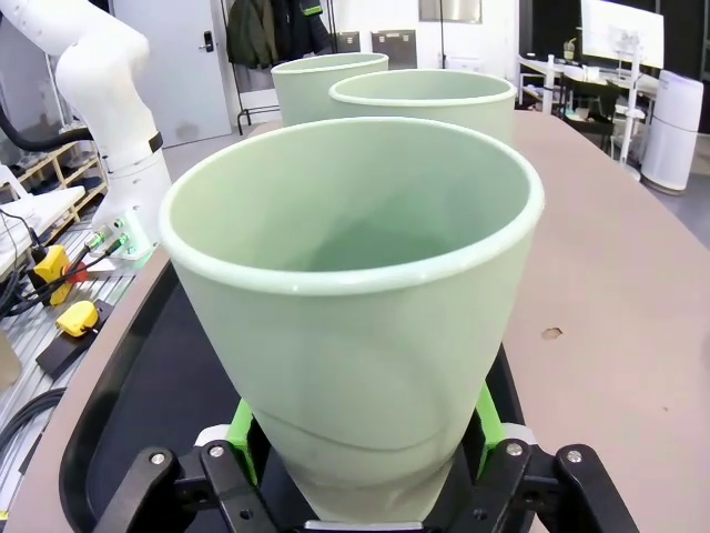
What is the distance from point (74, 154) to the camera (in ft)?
8.458

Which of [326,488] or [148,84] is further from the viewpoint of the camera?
[148,84]

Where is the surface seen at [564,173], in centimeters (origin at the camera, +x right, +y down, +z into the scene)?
(26.5, -13.6, 46.1)

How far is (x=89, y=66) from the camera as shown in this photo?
0.410m

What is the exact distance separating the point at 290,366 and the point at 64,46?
684 millimetres

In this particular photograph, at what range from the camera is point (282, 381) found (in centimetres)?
7.4

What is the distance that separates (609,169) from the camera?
47.4cm

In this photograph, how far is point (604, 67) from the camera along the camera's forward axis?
232.4cm

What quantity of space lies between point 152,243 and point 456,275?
68.1 cm

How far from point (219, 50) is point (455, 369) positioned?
4.052 metres

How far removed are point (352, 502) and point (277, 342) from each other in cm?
7.6

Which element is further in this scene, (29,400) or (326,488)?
(29,400)

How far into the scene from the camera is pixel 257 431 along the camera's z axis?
116mm

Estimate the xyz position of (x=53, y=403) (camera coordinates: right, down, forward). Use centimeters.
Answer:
(-38.8, 15.8, 39.2)

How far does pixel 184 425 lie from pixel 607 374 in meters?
0.266

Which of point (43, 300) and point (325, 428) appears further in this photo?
point (43, 300)

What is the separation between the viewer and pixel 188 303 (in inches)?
12.23

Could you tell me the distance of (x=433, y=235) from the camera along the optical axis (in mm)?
119

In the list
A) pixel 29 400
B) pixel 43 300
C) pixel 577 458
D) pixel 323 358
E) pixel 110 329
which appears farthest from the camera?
pixel 43 300

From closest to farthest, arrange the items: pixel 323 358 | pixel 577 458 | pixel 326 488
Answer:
pixel 323 358
pixel 577 458
pixel 326 488

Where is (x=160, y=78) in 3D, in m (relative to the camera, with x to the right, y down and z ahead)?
(-1.944, -1.981, 3.292)

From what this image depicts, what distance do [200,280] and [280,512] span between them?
0.521 ft

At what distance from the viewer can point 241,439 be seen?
0.350 ft
